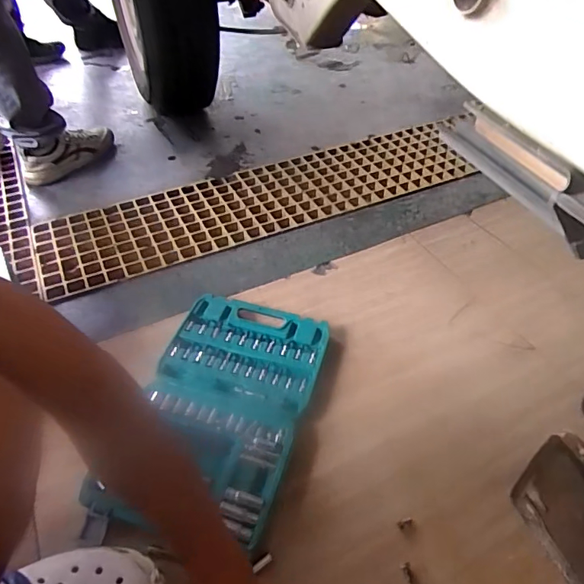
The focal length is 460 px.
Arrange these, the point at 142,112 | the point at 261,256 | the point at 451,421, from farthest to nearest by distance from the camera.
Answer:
1. the point at 142,112
2. the point at 261,256
3. the point at 451,421

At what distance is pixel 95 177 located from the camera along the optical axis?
3.770 feet

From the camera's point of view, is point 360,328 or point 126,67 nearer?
point 360,328

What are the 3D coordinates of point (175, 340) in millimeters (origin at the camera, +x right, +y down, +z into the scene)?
(-190, 79, 757)

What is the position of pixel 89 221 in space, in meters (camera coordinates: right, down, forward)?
(-0.438, -0.153, 1.001)

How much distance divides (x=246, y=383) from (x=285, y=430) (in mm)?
101

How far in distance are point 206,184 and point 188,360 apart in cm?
52.8

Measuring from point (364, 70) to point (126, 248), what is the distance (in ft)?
3.541

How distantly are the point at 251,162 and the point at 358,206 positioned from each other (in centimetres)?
32.1

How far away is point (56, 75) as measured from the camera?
152.9cm

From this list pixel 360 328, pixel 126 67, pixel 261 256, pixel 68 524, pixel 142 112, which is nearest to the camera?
pixel 68 524

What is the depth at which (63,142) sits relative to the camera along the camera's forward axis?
1.079 m

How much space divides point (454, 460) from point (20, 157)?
1082 mm

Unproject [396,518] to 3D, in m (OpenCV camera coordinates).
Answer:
(0.135, 0.292, 0.595)

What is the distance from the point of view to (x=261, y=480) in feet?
1.956

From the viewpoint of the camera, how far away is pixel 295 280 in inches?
34.92

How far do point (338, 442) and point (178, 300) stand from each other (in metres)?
0.398

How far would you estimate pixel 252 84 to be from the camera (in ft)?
4.935

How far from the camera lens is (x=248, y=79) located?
1530 millimetres

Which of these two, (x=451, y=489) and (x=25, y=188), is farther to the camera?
(x=25, y=188)

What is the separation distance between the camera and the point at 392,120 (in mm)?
1359

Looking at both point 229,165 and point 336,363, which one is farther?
point 229,165

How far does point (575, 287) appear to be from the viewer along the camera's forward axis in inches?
33.63
